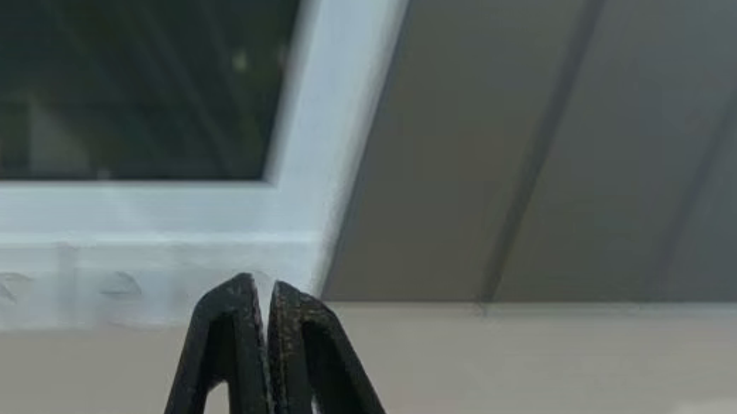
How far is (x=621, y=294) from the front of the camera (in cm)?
16.2

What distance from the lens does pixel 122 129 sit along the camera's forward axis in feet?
0.362

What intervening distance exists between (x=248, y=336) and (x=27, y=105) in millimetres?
38

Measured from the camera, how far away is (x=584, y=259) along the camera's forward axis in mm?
154

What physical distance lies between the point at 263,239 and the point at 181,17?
0.034 meters

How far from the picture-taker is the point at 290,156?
120 millimetres

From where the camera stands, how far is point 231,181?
120 mm

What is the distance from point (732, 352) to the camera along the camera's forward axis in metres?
0.208

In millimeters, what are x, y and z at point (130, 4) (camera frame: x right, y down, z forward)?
(-26, -22, 102)

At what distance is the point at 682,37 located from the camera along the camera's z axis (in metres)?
0.133

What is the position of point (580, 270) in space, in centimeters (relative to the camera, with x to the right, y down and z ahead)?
(3.3, 1.1, 15.5)

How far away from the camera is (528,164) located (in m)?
0.138

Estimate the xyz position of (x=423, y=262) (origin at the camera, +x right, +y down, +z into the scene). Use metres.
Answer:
(0.008, 0.009, 0.143)

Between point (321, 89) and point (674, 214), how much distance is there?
0.216 feet

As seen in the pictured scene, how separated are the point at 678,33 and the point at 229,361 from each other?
0.072m

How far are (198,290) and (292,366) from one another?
2.6 cm

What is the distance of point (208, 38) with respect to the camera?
0.107m

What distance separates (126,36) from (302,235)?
3.8 centimetres
